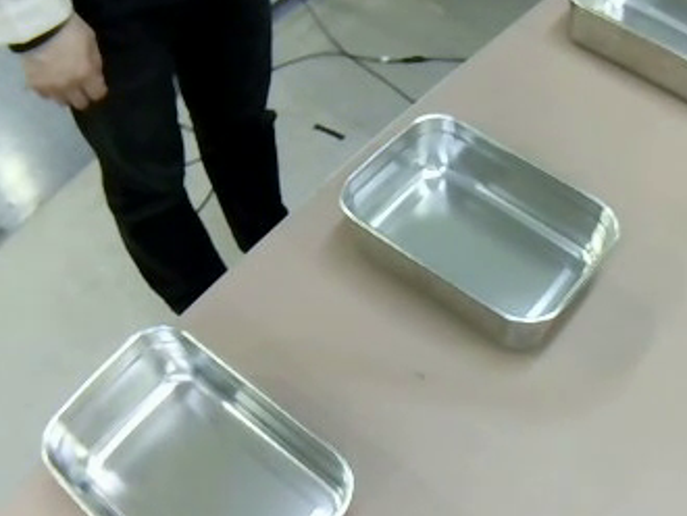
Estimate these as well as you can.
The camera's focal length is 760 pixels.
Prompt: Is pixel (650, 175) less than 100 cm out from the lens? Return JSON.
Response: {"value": true}

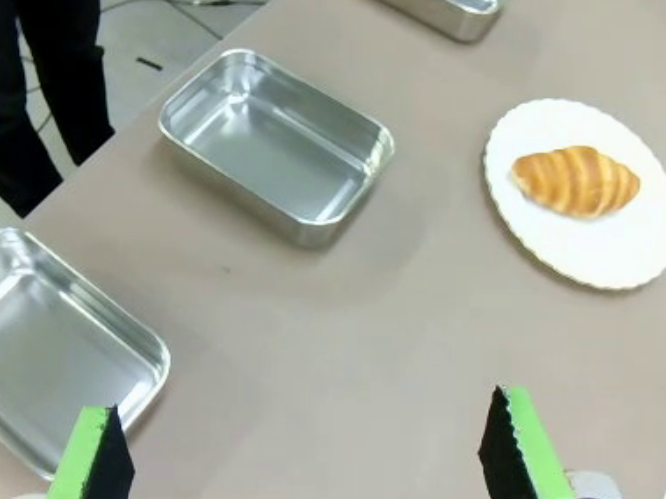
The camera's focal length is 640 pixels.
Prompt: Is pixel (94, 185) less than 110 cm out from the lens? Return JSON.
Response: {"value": true}

